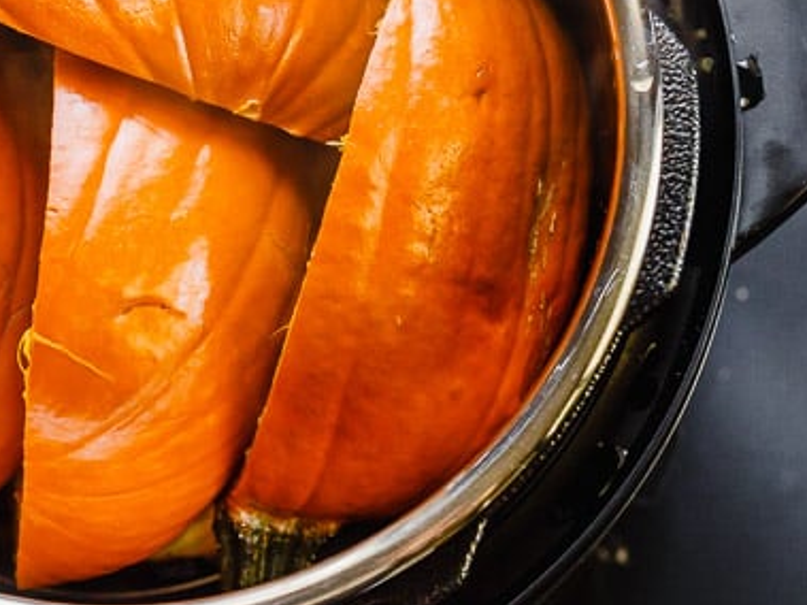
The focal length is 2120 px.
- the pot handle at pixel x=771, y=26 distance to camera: 19.5 in
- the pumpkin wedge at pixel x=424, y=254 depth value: 18.6 in
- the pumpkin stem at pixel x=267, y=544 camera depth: 20.0 in
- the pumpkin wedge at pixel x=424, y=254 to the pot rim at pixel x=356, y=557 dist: 2.7 in
